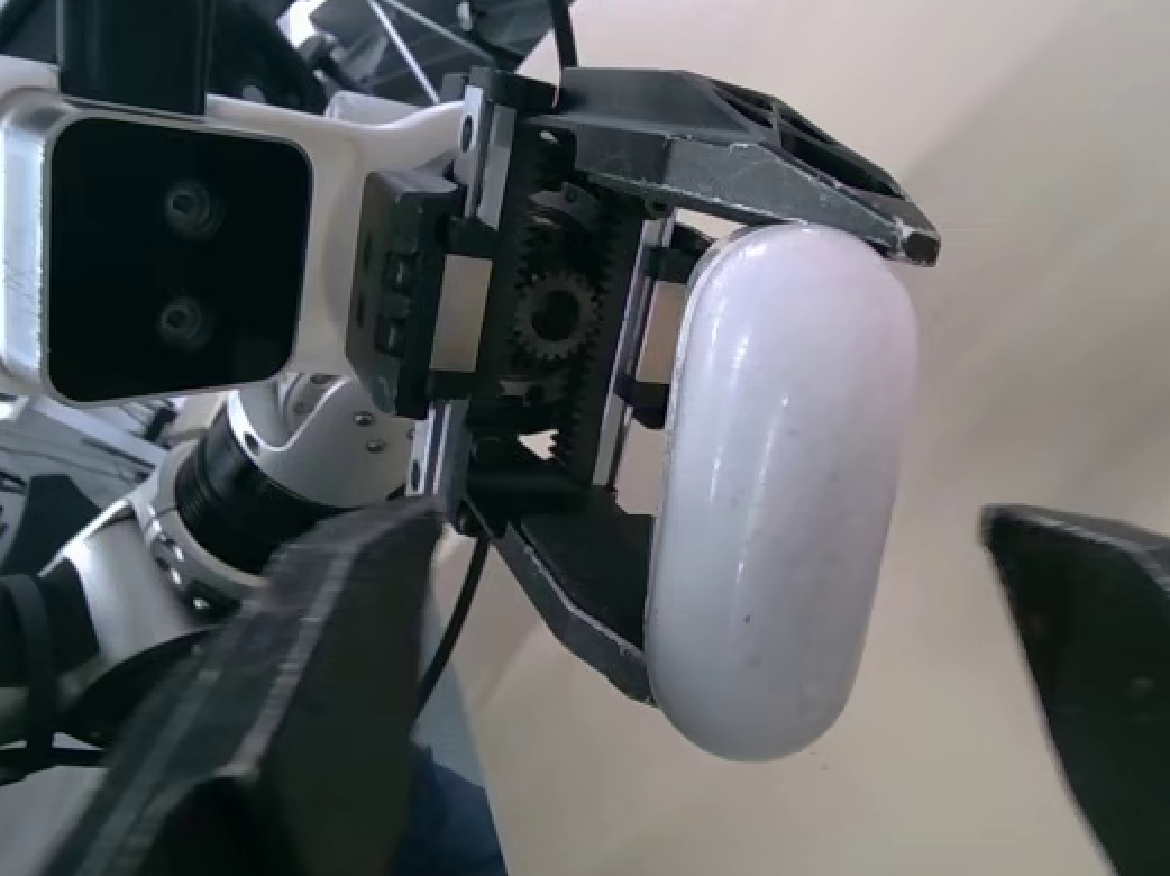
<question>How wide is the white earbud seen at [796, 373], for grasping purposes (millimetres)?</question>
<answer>23 mm</answer>
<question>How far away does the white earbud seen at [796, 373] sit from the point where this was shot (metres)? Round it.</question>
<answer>0.08 m</answer>
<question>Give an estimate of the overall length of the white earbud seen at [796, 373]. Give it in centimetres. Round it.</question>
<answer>5 cm</answer>
